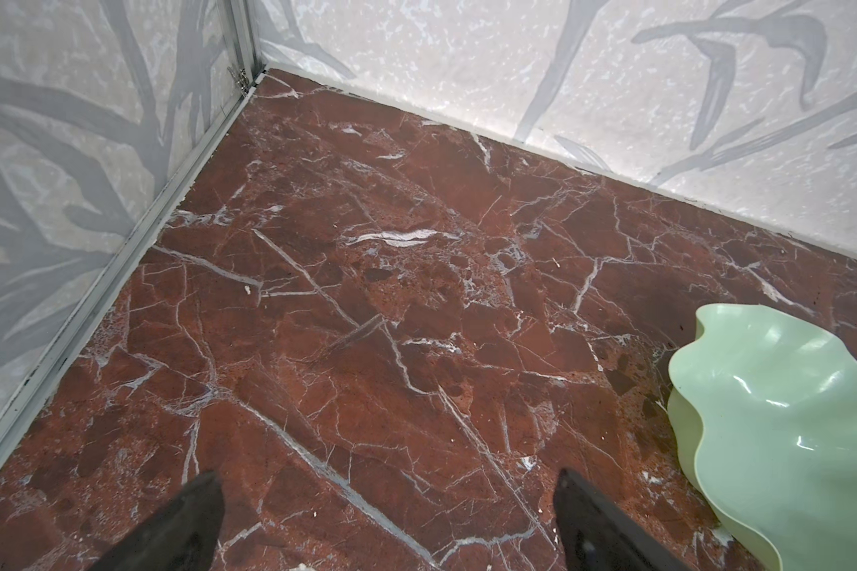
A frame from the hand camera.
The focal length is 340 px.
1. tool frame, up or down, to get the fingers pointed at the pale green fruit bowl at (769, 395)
Down.
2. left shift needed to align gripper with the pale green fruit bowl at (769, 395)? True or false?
False.
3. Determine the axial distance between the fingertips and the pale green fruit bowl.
Approx. 185 mm.
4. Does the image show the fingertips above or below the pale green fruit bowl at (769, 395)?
Below.
